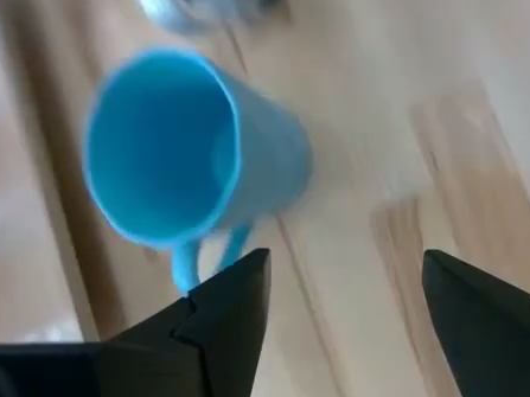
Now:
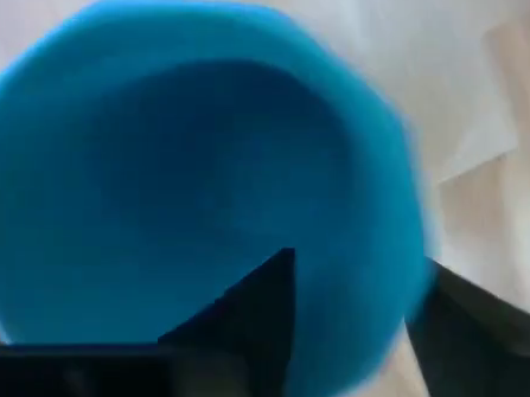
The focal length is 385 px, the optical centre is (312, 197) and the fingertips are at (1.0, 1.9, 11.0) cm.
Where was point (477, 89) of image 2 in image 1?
[401, 145]
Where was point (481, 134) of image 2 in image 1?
[403, 176]
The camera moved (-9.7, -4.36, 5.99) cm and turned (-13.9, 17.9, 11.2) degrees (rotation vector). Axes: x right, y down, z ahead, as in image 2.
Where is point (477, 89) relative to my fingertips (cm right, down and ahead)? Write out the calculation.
In image 1: (401, 145)
Lens distortion: small
Without the rotation = (401, 145) rotated by (13.9, -17.9, -11.2) degrees = (259, 41)
Disparity in x = 259 − 477 = -218 px
Pixels from centre = 259 − 312 = -53 px
Depth = (focal length × move right − pixels from centre × move ahead) / disparity = (385 × (-9.7) − (-53) × 5.99) / (-218) = (-3734.5 − (-317.47)) / (-218) = -3417.03 / (-218) = 15.7 cm
Right of the camera = (x − centre x) × depth / focal length = (477 − 312) × 15.7 / 385 = 6.7 cm
Down from the camera = (y − centre y) × depth / focal length = (89 − 197) × 15.7 / 385 = -4.4 cm
From the fingertips = (right, down, depth) − fingertips = (6.7, -4.4, 15.7) − (1.0, 1.9, 11.0) = (5.7, -6.3, 4.7) cm
Would closing now pinch that exact spot? no
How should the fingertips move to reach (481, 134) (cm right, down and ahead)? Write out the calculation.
In image 1: (403, 176)
Lens distortion: small
Without the rotation = (403, 176) rotated by (13.9, -17.9, -11.2) degrees = (267, 74)
Disparity in x = 267 − 481 = -214 px
Pixels from centre = 267 − 312 = -45 px
Depth = (focal length × move right − pixels from centre × move ahead) / disparity = (385 × (-9.7) − (-45) × 5.99) / (-214) = (-3734.5 − (-269.55)) / (-214) = -3464.95 / (-214) = 16.2 cm
Right of the camera = (x − centre x) × depth / focal length = (481 − 312) × 16.2 / 385 = 7.1 cm
Down from the camera = (y − centre y) × depth / focal length = (134 − 197) × 16.2 / 385 = -2.7 cm
From the fingertips = (right, down, depth) − fingertips = (7.1, -2.7, 16.2) − (1.0, 1.9, 11.0) = (6.1, -4.6, 5.2) cm
Would closing now pinch that exact spot? no
